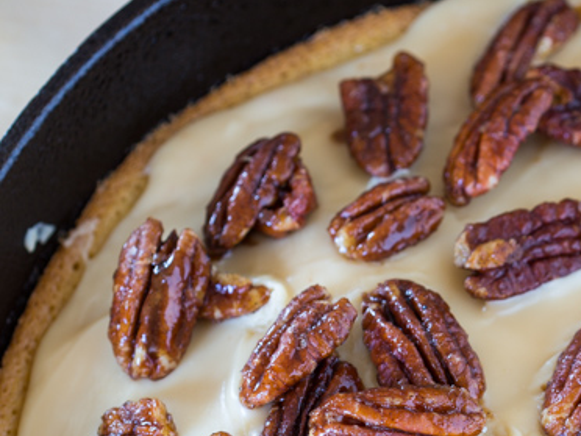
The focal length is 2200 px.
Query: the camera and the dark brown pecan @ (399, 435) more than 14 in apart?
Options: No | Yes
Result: Yes
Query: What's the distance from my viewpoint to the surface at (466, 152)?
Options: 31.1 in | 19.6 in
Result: 19.6 in
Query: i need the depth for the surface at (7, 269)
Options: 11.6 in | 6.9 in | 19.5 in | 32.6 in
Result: 19.5 in
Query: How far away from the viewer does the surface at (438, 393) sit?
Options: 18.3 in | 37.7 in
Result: 18.3 in
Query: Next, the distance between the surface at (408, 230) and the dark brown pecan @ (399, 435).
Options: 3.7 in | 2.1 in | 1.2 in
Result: 2.1 in
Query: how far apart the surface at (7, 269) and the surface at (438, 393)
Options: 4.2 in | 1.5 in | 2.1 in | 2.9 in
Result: 4.2 in
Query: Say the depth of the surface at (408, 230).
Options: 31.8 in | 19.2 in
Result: 19.2 in
